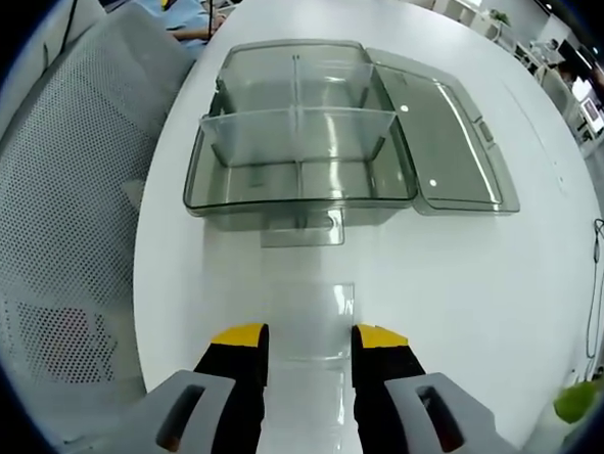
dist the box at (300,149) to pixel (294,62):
0.100 metres
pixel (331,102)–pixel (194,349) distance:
0.220 metres
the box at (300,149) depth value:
0.140 metres
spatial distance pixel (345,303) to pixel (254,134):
0.116 metres
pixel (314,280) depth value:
0.127 metres
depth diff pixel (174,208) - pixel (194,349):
0.028 metres
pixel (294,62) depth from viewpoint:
0.157 metres
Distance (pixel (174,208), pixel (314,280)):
0.115 metres
